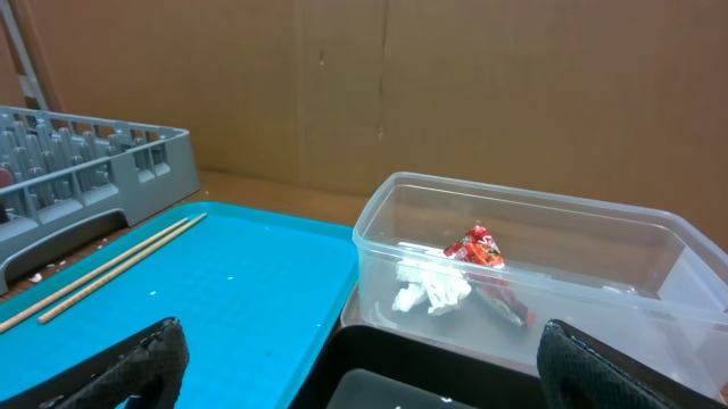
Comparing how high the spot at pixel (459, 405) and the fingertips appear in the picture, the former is lower.
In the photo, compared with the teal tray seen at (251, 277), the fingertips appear lower.
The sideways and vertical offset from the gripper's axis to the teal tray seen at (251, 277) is 12.6 cm to the left and 18.0 cm down.
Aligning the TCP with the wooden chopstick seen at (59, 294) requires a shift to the left.
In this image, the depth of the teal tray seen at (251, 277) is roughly 41.9 cm.
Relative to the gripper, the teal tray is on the left.
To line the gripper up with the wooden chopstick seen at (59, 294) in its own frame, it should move 30.7 cm to the left and 16.8 cm down.
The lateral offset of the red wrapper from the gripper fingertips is 12.9 cm to the right.
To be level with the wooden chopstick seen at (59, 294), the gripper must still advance 22.5 cm.
